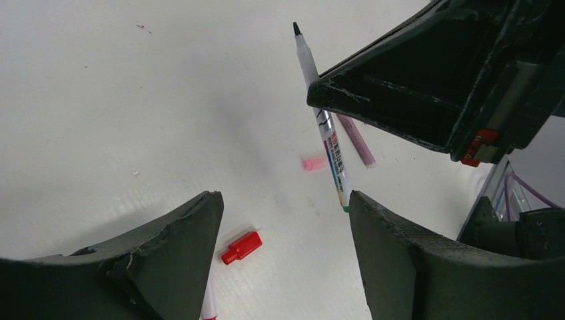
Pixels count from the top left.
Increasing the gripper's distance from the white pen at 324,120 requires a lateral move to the left.
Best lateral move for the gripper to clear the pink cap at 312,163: left.
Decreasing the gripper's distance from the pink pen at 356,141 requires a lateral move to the right.
